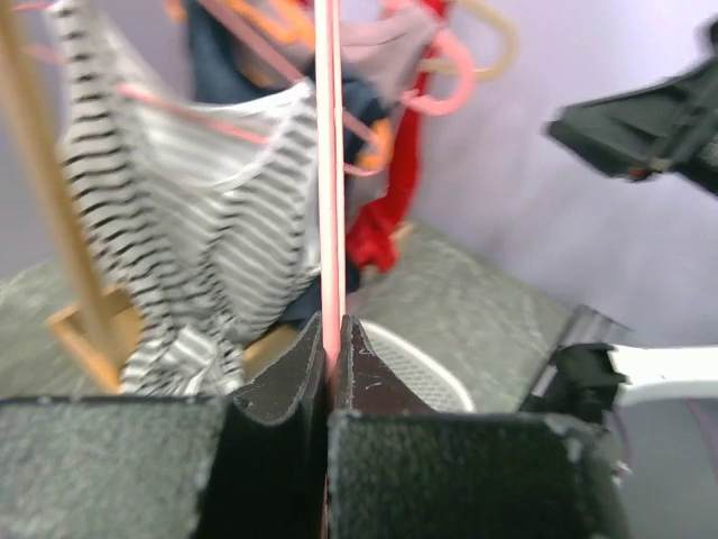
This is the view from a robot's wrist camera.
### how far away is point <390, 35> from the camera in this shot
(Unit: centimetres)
48.1 cm

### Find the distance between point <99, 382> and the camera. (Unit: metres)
0.574 m

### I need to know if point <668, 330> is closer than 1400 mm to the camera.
yes

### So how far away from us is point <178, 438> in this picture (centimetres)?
3.2 cm

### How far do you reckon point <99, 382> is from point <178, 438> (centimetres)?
64.7 cm

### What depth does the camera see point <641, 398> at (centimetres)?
53.6 cm

